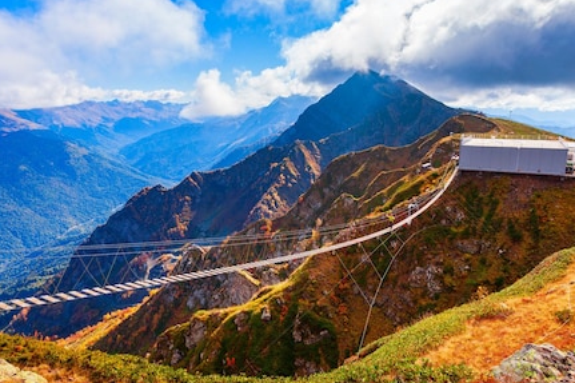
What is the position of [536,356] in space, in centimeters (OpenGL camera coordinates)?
(983, -655, -1399)

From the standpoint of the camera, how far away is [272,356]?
138ft

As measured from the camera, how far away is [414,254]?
46.9 metres

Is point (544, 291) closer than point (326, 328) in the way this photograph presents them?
Yes

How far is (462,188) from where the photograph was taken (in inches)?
2077

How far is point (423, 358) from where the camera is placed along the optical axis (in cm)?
2061

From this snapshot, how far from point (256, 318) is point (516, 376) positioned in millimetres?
37856

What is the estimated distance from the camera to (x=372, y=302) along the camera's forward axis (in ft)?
148

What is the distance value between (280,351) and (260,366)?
2.80m

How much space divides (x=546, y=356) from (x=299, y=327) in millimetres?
32178

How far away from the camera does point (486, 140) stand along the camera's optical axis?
59284 mm

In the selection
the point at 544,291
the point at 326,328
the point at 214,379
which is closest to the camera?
the point at 214,379

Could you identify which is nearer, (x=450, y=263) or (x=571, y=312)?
(x=571, y=312)

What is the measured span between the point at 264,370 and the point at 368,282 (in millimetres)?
16989

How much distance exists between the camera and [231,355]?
44.4 meters

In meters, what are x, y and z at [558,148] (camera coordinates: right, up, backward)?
(37.30, 5.74, -49.48)

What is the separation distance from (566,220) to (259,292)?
4456 cm

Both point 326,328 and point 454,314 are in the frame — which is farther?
point 326,328

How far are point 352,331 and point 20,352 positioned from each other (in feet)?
112

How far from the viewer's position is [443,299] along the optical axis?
139 ft

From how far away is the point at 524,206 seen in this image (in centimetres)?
4797

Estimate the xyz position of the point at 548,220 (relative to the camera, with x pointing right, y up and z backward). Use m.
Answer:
(33.06, -3.83, -45.24)

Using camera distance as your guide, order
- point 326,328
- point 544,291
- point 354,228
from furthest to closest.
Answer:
point 354,228 > point 326,328 > point 544,291
